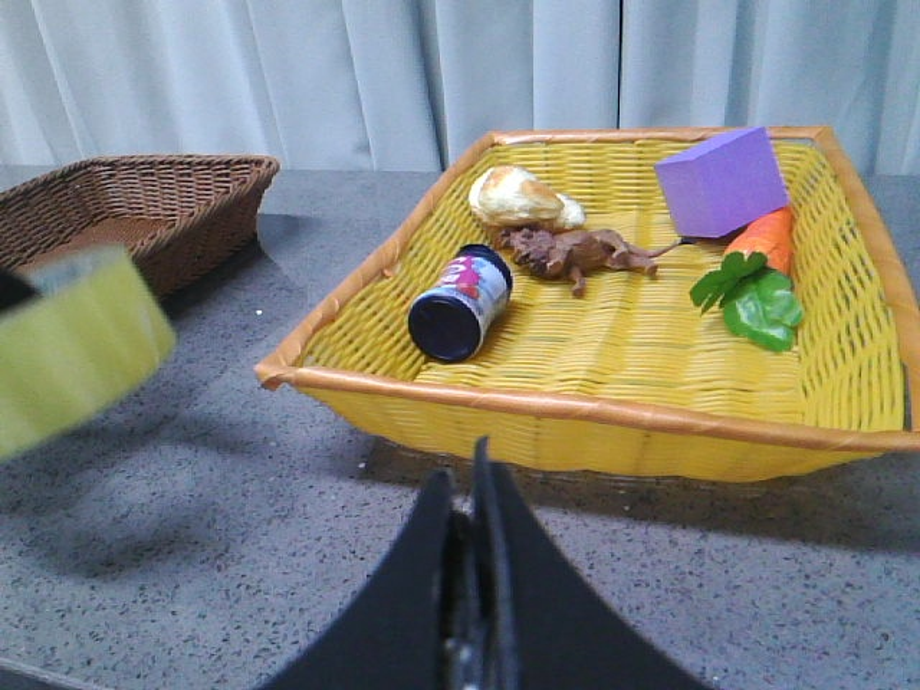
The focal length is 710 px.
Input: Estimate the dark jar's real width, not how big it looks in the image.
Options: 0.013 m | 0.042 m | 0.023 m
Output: 0.042 m
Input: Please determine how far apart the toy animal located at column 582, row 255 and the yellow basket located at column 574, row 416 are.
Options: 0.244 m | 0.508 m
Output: 0.244 m
